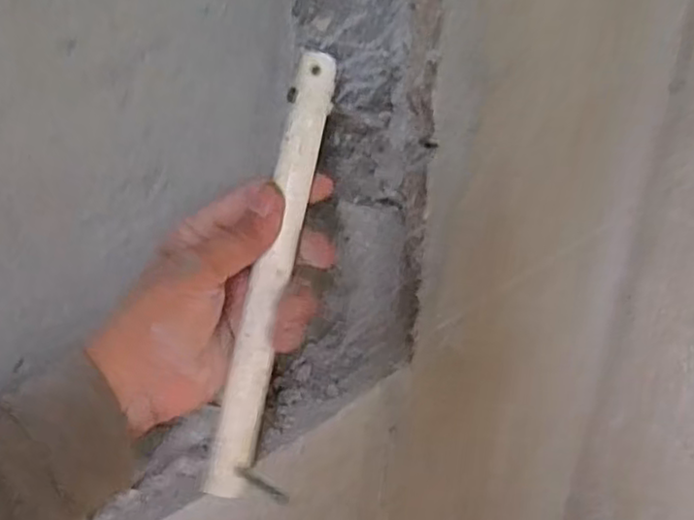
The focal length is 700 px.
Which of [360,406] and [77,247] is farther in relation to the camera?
[360,406]

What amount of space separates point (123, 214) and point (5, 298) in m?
0.072

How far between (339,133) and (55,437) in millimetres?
258

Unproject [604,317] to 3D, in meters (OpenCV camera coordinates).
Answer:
(0.261, 0.059, 0.711)

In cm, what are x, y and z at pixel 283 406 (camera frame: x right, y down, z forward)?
(-4.0, 9.3, 44.4)

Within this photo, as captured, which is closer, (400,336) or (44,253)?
(44,253)

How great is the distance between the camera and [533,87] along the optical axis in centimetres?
45.9

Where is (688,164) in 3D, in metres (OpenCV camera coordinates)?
(0.306, -0.086, 0.628)

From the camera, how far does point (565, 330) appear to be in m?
0.662

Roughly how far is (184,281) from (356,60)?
0.599ft

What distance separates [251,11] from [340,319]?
0.715 ft

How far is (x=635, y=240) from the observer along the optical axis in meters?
0.677

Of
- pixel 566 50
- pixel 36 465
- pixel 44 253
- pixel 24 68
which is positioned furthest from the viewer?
pixel 566 50

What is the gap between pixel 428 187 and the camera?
1.376ft

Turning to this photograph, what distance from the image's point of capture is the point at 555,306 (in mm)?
627

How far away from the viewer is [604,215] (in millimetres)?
618

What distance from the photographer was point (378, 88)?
427mm

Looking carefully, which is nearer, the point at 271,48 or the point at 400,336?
the point at 271,48

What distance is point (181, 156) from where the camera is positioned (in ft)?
1.292

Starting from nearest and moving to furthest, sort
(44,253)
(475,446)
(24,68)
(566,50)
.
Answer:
(24,68), (44,253), (566,50), (475,446)

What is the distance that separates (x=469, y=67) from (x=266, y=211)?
0.149 meters

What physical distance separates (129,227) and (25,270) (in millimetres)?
57

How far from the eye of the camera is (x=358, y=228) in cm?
48.8
